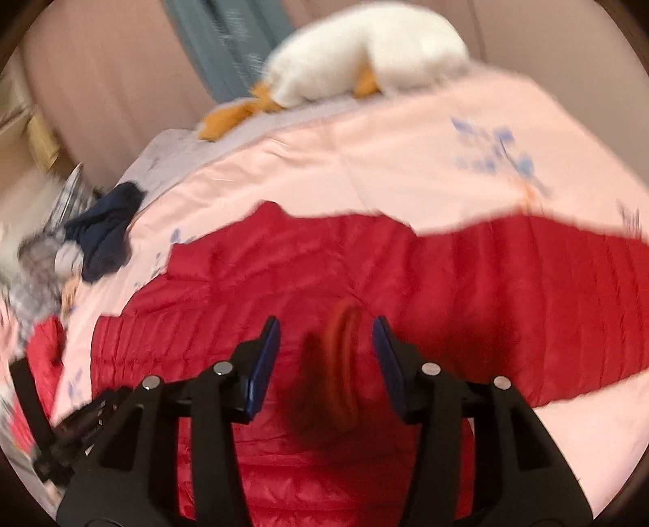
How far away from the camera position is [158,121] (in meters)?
0.911

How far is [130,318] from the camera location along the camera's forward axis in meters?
0.249

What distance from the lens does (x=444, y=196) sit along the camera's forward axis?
252 mm

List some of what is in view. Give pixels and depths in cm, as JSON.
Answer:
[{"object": "ribbed red cuff", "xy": [337, 365], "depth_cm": 14.2}]

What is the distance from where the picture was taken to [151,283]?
0.972 ft

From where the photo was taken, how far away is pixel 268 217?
28.0 centimetres

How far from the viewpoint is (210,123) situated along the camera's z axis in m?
0.634

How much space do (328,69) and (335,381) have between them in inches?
21.62

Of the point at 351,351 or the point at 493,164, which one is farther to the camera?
the point at 493,164

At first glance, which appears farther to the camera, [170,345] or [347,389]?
[170,345]

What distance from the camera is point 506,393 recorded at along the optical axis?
0.186 feet

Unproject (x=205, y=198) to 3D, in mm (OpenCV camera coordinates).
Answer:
(-236, -115, 440)

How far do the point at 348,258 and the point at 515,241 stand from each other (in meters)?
0.140

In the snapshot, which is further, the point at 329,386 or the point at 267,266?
the point at 267,266

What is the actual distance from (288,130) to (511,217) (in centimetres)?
36.7

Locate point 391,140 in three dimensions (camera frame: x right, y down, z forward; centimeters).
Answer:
(10.9, -19.0, 36.7)

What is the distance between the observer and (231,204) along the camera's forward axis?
0.423m

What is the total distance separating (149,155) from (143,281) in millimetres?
880
